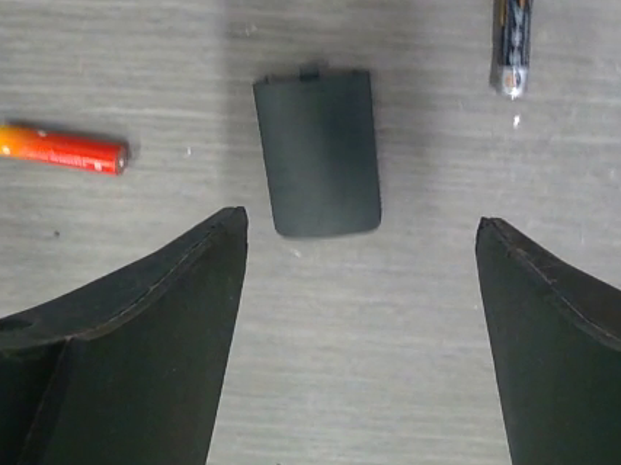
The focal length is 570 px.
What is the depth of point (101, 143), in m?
0.190
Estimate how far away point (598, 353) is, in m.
0.073
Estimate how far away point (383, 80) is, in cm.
18.8
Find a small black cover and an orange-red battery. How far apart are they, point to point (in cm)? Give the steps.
Small black cover: pixel (314, 115), depth ≈ 18.7 cm
Orange-red battery: pixel (10, 141), depth ≈ 18.6 cm
Gap across the image ≈ 10.1 cm
Depth gap = 18.7 − 18.6 = 0.1 cm
Total distance = √(gap across the image² + depth gap²) = √(10.1² + 0.1²) = 10.1 cm
